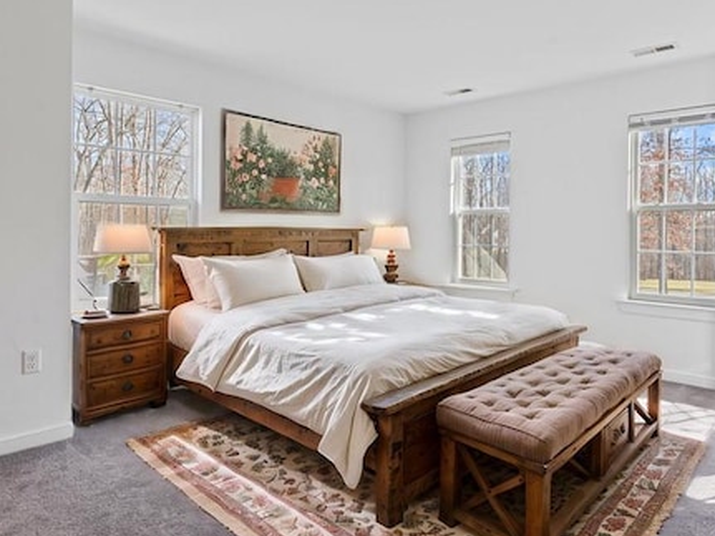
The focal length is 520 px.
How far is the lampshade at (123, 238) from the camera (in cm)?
322.4
